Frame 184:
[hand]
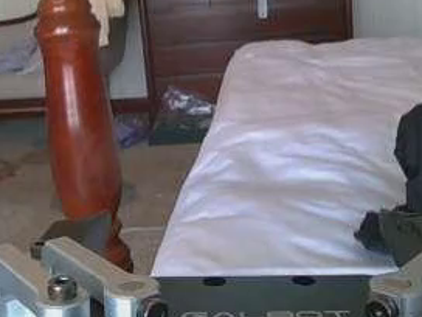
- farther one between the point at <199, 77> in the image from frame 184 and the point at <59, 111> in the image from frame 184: The point at <199, 77> in the image from frame 184
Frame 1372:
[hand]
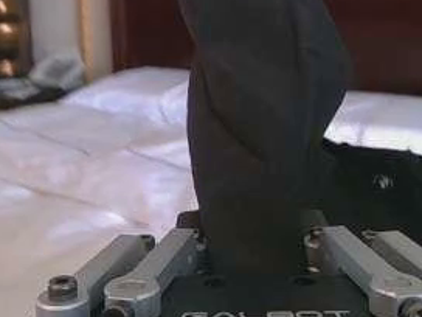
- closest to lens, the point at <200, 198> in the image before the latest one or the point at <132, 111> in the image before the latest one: The point at <200, 198> in the image before the latest one
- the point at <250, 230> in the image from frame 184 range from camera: 62.0 centimetres
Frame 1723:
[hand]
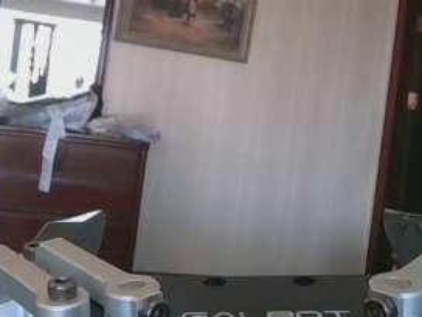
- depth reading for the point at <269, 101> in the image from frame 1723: 377.8 centimetres
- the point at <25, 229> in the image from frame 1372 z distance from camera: 116.5 centimetres
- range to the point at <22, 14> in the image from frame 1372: 280.8 centimetres
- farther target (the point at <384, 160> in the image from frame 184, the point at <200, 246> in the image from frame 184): The point at <384, 160> in the image from frame 184
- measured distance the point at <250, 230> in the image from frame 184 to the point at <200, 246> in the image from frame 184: 5.3 centimetres
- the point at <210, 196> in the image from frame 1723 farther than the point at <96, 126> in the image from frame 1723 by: 61.2 centimetres
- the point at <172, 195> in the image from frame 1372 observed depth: 120.2 centimetres
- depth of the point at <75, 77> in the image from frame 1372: 255.6 centimetres
